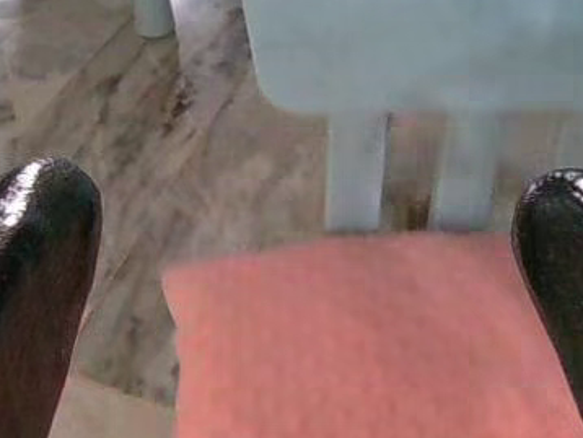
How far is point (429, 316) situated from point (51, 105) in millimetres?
924

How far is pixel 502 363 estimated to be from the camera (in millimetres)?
450

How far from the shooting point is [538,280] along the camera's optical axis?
100 millimetres

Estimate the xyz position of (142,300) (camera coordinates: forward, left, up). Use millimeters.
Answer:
(925, 205, -111)

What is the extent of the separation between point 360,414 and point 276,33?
0.26m

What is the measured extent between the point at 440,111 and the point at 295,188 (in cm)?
57.3

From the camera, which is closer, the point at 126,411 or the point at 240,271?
the point at 240,271

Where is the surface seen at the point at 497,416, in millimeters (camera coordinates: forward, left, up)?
(432, -128, -121)

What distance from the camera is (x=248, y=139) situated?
3.679 ft

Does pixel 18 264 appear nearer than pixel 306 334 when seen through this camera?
Yes

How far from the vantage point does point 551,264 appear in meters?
0.10

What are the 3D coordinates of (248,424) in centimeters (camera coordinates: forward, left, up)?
(44.3, 2.8, -13.1)

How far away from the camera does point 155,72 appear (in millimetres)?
1243

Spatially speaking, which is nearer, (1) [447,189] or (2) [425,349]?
(2) [425,349]

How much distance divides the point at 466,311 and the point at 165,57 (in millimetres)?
951

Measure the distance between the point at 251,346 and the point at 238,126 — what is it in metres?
0.71

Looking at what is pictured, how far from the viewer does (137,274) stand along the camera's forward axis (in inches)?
37.43

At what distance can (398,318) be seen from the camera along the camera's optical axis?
0.48 m

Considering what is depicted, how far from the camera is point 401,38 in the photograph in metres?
0.45

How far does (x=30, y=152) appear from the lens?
3.619ft

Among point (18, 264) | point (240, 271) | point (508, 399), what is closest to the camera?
point (18, 264)

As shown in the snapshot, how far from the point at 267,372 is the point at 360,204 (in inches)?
6.31

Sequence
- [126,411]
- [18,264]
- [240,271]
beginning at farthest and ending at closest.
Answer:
[126,411]
[240,271]
[18,264]
